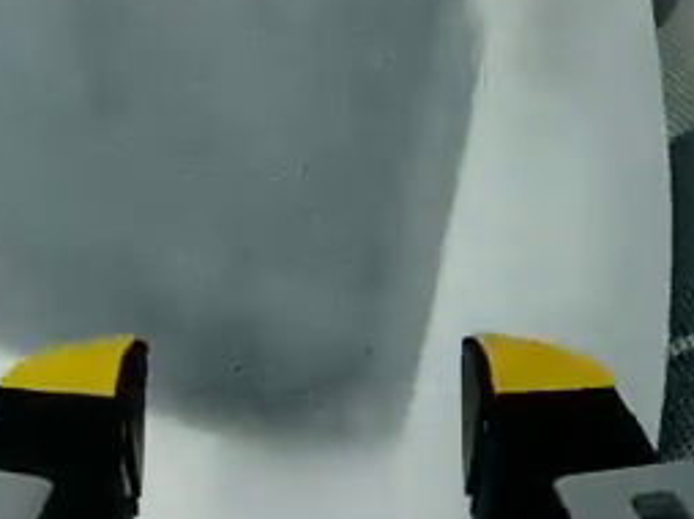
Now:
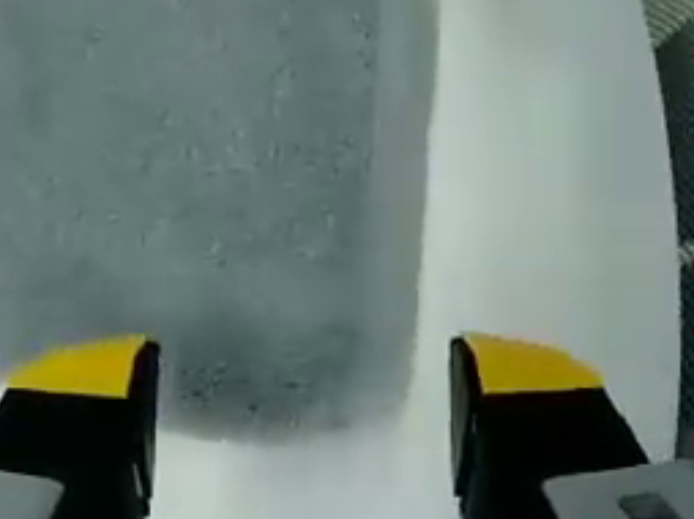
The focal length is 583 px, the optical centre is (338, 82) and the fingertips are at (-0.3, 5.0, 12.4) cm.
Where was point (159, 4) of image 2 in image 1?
[219, 27]
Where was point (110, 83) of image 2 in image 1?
[162, 92]
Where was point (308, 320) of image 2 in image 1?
[324, 331]
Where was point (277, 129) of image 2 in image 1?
[315, 155]
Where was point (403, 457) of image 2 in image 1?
[407, 475]
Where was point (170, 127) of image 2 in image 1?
[215, 139]
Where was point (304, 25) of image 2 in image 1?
[354, 67]
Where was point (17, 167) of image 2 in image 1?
[62, 158]
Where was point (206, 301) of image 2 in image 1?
[229, 302]
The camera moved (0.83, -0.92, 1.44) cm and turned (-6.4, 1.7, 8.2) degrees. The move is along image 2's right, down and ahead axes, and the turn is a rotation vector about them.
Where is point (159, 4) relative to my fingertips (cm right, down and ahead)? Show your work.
Match in image 1: (219, 27)
Lens distortion: too large to triangulate
Depth by eye ≈ 18.5 cm
Right of the camera ≈ -5.9 cm
Down from the camera ≈ -2.6 cm
From the fingertips = (right, down, depth) - fingertips = (-5.9, -2.6, 18.5) - (-0.3, 5.0, 12.4) = (-5.6, -7.6, 6.1) cm
Between the fingers? no
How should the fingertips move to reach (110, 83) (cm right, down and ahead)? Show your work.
Match in image 1: (162, 92)
Lens distortion: too large to triangulate
Depth by eye ≈ 17.4 cm
Right of the camera ≈ -7.2 cm
Down from the camera ≈ 0.0 cm
From the fingertips = (right, down, depth) - fingertips = (-7.2, 0.0, 17.4) - (-0.3, 5.0, 12.4) = (-6.9, -5.0, 5.0) cm
Between the fingers? no
